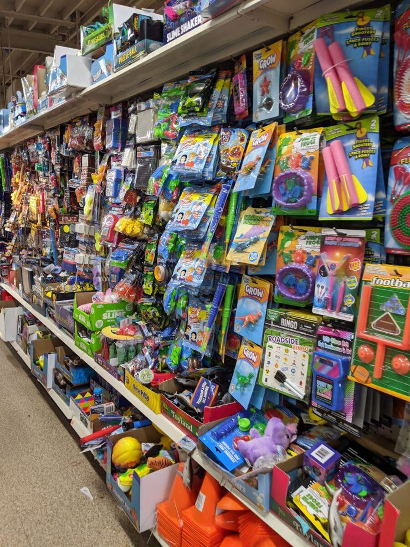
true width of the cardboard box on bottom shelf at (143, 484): 0.2 meters
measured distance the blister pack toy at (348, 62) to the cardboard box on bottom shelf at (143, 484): 1.3 meters
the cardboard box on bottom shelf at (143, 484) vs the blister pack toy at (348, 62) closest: the blister pack toy
